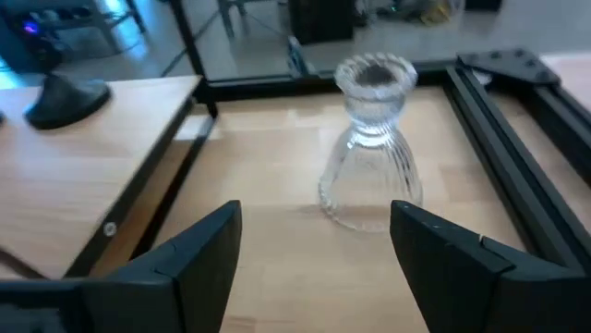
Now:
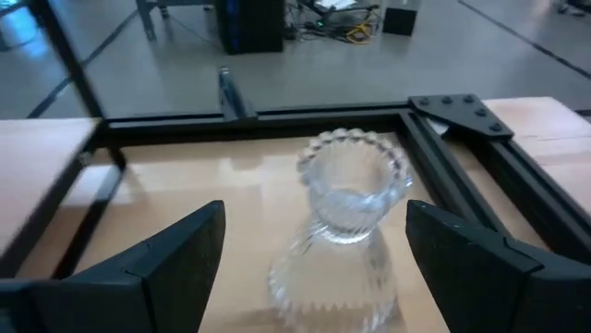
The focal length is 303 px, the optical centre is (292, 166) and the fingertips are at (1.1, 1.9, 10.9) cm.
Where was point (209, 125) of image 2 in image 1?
[280, 83]
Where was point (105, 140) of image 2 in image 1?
[204, 95]
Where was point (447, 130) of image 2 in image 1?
[491, 81]
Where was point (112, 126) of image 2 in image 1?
[209, 85]
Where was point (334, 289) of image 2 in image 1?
[370, 188]
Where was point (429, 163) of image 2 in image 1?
[470, 110]
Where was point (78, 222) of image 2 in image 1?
[186, 150]
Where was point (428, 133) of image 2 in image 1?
[472, 84]
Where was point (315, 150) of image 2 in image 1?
[350, 66]
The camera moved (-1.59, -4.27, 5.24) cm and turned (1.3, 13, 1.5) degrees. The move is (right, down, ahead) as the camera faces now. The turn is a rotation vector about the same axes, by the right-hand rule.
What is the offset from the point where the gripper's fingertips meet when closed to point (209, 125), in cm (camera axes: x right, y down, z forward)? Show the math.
In image 1: (280, 83)
Lens distortion: small
Corrected for the turn = (280, 83) rotated by (-1.3, -13, -1.5) degrees = (207, 89)
Shift in y = 89 - 125 = -36 px
Pixels from centre = 89 - 166 = -77 px
Depth = (focal length * move down - pixels from centre * move ahead) / shift = (303 * (-4.27) - (-77) * 5.24) / (-36) = (-1293.81 - (-403.48)) / (-36) = -890.33 / (-36) = 24.7 cm
Right of the camera = (x - centre x) * depth / focal length = (209 - 292) * 24.7 / 303 = -6.8 cm
Down from the camera = (y - centre y) * depth / focal length = (125 - 166) * 24.7 / 303 = -3.3 cm
Offset = (right, down, depth) - fingertips = (-6.8, -3.3, 24.7) - (1.1, 1.9, 10.9) = (-7.9, -5.2, 13.8) cm
Between the fingers? no
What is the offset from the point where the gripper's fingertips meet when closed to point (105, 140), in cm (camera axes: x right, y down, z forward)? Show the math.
In image 1: (204, 95)
Lens distortion: small
Corrected for the turn = (204, 95) rotated by (-1.3, -13, -1.5) degrees = (121, 99)
Shift in y = 99 - 140 = -41 px
Pixels from centre = 99 - 166 = -67 px
Depth = (focal length * move down - pixels from centre * move ahead) / shift = (303 * (-4.27) - (-67) * 5.24) / (-41) = (-1293.81 - (-351.08)) / (-41) = -942.73 / (-41) = 23.0 cm
Right of the camera: about -14.4 cm
Down from the camera: about -2.0 cm
Offset = (right, down, depth) - fingertips = (-14.4, -2.0, 23.0) - (1.1, 1.9, 10.9) = (-15.5, -3.9, 12.1) cm
Between the fingers? no
